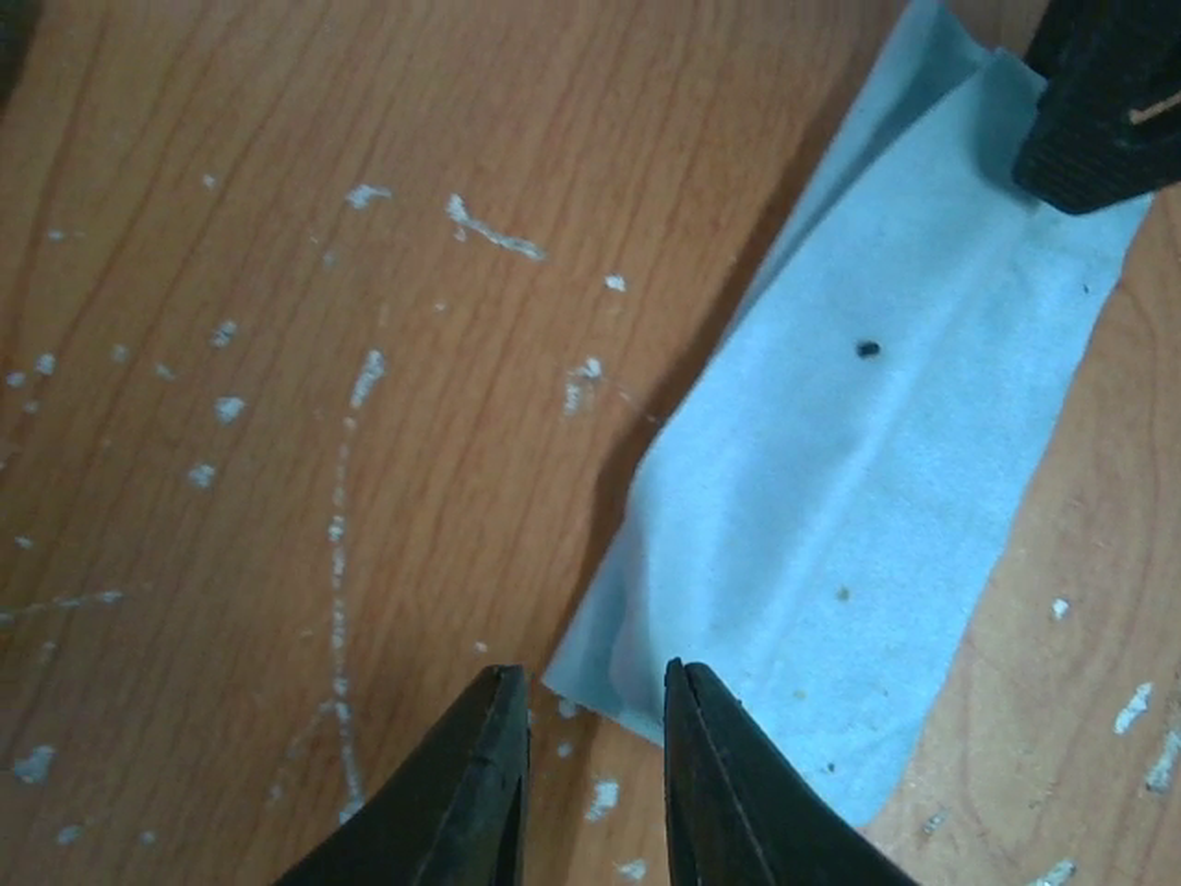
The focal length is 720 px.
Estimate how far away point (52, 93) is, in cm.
13.5
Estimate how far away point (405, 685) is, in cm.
11.8
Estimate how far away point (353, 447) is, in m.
0.125
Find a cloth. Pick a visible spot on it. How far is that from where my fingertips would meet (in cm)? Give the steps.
Where the fingertips would meet: at (594, 709), depth ≈ 9.5 cm
Cloth: at (825, 497), depth ≈ 11.5 cm
Forward = object depth − fingertip depth = 11.5 − 9.5 = 2.0 cm
Right of the fingertips ≈ 3.7 cm
Down from the fingertips ≈ -2.6 cm
Straight-line distance = √(forward² + right² + down²) = √(2.0² + 3.7² + (-2.6)²) = 4.9 cm
